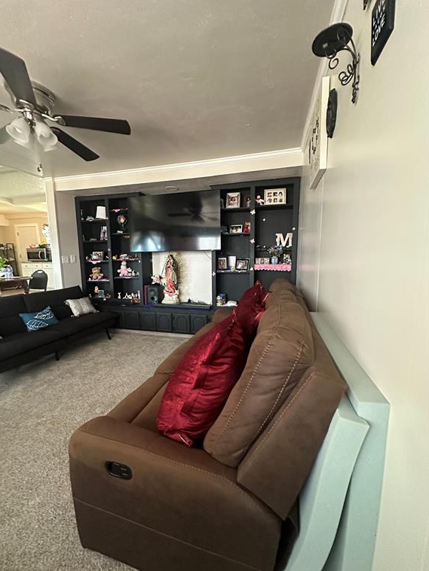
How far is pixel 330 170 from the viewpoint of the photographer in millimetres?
1279

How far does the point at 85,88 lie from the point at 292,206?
2.56m

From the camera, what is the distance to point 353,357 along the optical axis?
0.89 meters

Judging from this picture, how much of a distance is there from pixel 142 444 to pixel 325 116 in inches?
71.6

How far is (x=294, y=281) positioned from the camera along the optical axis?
10.7 ft

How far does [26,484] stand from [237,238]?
10.9 feet

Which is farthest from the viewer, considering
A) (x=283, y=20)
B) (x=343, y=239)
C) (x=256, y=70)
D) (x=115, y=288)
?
(x=115, y=288)

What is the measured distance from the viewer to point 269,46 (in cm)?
144

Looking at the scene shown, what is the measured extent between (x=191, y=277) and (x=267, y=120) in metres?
2.46

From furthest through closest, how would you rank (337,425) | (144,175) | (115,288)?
(115,288) → (144,175) → (337,425)

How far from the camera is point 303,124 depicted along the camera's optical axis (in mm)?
2276

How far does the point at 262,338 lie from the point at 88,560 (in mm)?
1277

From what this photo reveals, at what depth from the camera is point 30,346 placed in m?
2.49

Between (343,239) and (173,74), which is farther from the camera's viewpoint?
(173,74)

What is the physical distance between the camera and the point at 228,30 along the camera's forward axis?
52.4 inches

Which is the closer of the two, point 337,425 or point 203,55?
point 337,425

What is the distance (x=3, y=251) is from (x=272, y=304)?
32.6 feet

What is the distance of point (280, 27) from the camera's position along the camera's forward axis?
1.32 m

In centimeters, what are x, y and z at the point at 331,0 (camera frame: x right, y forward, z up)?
(58, 118, 140)

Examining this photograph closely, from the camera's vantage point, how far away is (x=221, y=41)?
1.40 metres

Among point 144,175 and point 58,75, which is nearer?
point 58,75

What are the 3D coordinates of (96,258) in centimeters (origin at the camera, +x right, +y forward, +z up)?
(-207, 425, 49)

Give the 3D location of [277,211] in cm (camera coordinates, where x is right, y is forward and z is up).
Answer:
(90, 346, 107)
